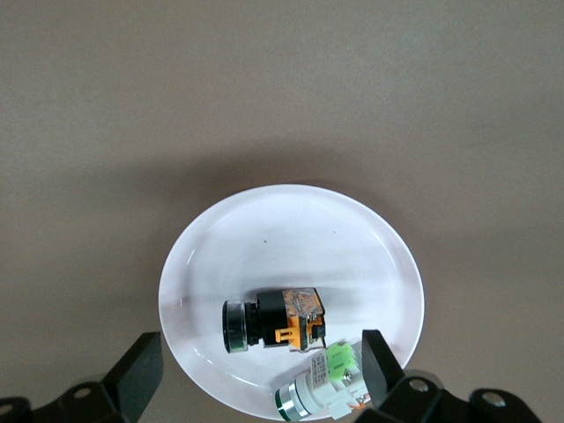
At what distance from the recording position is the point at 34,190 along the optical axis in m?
0.245

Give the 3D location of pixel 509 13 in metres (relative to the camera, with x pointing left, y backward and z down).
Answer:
(-0.135, -0.202, -0.119)

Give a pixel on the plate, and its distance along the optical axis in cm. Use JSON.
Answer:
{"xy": [291, 233], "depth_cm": 24.2}

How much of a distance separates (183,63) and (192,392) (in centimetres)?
25.6

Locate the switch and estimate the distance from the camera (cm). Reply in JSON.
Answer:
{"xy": [274, 320], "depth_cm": 22.2}

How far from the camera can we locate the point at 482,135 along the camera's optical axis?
0.221 metres

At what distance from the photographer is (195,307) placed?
25.9 centimetres

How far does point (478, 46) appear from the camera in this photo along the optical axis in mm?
207

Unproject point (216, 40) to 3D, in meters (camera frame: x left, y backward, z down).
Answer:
(0.043, -0.214, -0.108)

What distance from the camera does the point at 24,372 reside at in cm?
28.6

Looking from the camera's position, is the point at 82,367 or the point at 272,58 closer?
the point at 272,58

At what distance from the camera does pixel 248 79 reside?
0.219 meters

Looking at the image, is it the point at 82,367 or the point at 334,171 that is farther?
the point at 82,367

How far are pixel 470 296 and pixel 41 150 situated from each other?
32.6 cm

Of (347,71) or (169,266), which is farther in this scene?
(169,266)

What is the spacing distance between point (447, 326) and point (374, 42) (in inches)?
8.23

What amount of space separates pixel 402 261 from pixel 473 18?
15.7 cm

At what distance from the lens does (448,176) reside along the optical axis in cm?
22.9

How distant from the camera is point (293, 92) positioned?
0.721 feet
